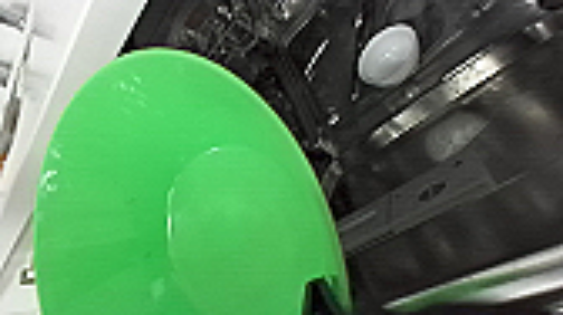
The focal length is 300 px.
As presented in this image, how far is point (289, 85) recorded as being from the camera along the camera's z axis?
623 millimetres

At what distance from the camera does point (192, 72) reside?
0.135 meters

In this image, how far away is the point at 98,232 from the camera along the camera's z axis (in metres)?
0.183

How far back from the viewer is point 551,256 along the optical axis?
0.490 feet

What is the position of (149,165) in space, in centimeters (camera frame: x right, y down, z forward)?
(-8.1, 0.5, 18.6)

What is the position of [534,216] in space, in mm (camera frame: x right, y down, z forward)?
(136, 31, 162)

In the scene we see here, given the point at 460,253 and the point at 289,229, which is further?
the point at 460,253

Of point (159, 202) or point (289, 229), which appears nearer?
point (289, 229)

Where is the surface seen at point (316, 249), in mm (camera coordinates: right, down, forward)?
(15, 38, 123)

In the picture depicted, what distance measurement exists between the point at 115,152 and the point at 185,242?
69mm

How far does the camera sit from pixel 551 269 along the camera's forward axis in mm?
151

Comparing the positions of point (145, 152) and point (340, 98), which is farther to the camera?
point (340, 98)

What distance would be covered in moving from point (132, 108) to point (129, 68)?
2.3 cm

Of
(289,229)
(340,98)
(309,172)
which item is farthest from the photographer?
(340,98)

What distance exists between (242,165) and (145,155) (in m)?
0.063

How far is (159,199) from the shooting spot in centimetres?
19.3

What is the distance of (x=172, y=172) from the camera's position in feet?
0.623

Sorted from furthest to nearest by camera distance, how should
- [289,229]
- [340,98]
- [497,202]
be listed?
1. [340,98]
2. [497,202]
3. [289,229]

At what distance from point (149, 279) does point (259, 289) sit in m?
0.075

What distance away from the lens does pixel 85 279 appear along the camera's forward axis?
177 mm

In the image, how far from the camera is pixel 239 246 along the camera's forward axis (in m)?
0.169

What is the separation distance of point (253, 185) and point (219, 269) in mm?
55
